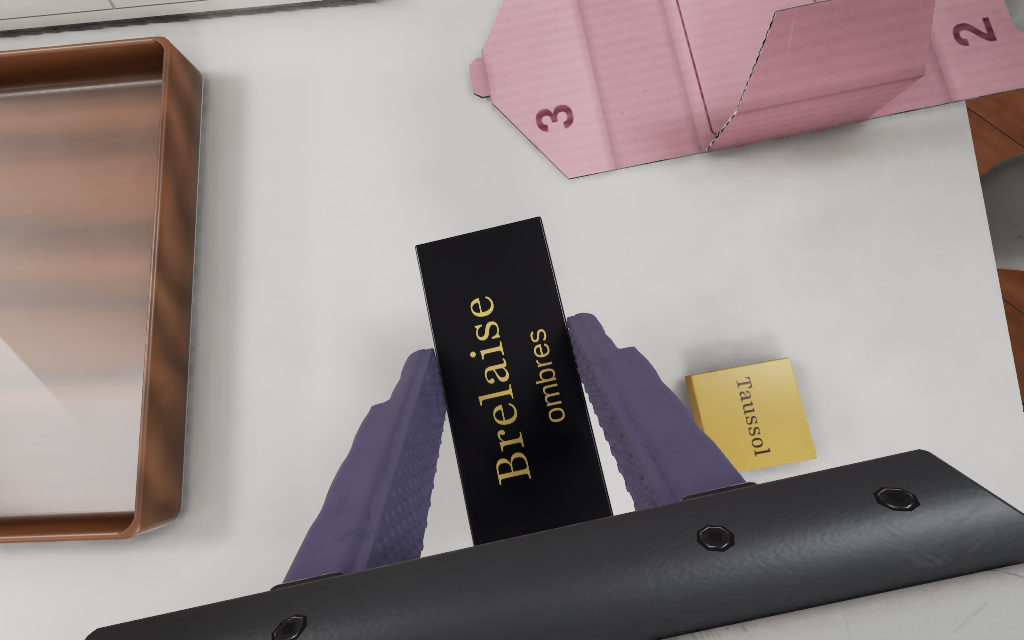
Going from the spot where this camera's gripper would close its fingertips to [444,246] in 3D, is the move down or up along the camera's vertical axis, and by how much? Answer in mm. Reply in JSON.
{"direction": "up", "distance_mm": 47}

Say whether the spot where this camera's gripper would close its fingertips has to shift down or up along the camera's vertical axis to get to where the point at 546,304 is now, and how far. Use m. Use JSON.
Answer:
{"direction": "up", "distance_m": 0.022}

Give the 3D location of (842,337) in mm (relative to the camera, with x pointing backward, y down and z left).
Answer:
(-295, 10, -193)

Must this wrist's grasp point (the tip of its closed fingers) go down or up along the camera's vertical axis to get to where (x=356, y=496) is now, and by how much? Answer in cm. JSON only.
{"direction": "down", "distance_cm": 2.4}

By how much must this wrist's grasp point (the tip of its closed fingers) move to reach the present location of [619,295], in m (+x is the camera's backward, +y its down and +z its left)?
(-0.100, -0.031, -0.068)

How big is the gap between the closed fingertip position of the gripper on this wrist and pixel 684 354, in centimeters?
13.9

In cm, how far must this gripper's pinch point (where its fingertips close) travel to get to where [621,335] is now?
11.8

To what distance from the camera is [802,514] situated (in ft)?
0.22

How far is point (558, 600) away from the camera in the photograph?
0.06 metres

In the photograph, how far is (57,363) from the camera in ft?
1.05

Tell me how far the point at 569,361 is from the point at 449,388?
4.9 centimetres

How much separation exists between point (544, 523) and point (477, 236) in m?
0.12

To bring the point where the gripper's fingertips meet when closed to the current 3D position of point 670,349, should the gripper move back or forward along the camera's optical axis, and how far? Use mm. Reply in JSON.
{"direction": "forward", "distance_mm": 93}

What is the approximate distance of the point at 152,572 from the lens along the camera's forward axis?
30.1cm

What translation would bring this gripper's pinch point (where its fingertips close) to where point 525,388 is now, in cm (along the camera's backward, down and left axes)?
(0.8, 1.1, -0.8)

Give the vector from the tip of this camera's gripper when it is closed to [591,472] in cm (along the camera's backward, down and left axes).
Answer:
(1.5, 4.2, -3.3)

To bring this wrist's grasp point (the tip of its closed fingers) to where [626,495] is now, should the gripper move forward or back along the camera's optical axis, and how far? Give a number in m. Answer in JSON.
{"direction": "forward", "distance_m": 0.082}

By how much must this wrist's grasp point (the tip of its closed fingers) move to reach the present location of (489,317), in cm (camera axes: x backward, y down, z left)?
(0.3, -1.7, 0.7)

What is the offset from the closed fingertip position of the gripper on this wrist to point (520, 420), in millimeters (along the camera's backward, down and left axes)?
(10, 23, -6)

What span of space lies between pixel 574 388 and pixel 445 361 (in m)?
0.05
